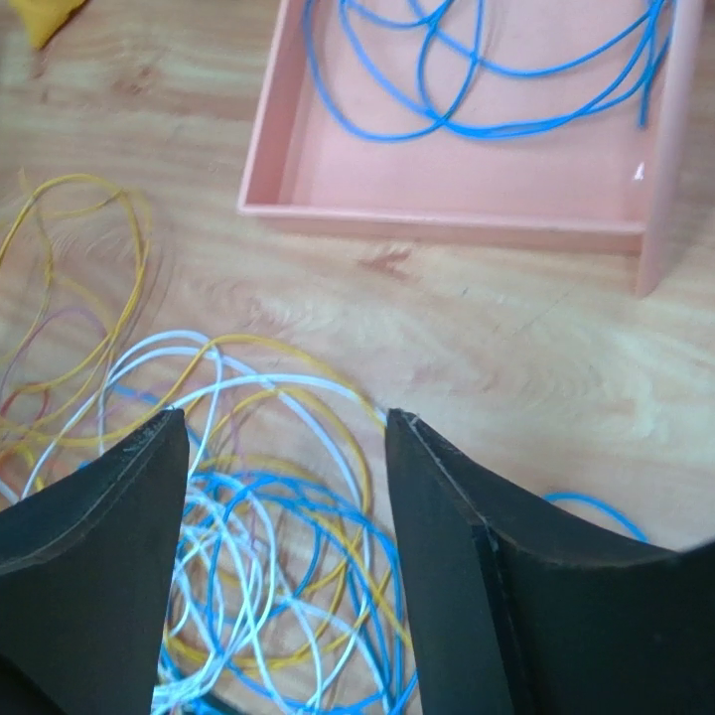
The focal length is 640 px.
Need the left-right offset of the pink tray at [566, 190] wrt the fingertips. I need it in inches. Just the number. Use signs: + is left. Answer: -4.4
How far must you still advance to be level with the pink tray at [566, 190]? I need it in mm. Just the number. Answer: 130
